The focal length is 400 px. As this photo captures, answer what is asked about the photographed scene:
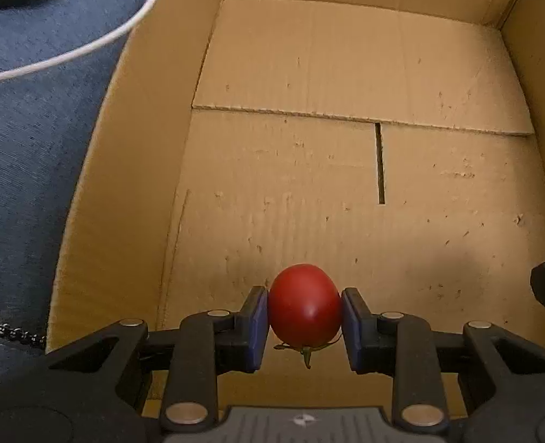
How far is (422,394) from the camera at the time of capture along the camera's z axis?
0.065 m

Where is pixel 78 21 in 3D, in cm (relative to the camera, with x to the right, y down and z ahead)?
(-9.9, -9.7, 16.5)

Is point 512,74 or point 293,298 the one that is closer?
point 293,298

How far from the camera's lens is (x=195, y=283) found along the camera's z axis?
236 mm

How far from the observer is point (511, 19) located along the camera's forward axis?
0.932 ft

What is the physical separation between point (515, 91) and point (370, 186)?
6.36 inches

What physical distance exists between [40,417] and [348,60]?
307mm

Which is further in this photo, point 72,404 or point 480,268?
point 480,268

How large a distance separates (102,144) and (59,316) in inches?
2.89

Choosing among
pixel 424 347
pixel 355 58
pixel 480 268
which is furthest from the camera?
pixel 355 58

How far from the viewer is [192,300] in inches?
9.12

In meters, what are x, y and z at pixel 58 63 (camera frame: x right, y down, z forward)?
(-0.092, -0.064, 0.142)

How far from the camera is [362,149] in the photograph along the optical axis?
10.60 inches

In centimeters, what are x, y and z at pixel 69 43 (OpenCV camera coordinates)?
(-9.9, -8.2, 16.0)

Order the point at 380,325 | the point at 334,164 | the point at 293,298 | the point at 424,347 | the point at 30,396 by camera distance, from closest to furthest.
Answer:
the point at 30,396
the point at 424,347
the point at 380,325
the point at 293,298
the point at 334,164

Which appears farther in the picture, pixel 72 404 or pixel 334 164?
pixel 334 164

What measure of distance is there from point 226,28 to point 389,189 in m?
0.189

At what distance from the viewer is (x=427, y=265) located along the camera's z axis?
0.236 m

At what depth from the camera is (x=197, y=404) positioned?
2.58 inches

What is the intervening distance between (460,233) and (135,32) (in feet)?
0.743

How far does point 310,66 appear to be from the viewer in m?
0.294

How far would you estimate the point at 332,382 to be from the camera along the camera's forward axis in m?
0.213
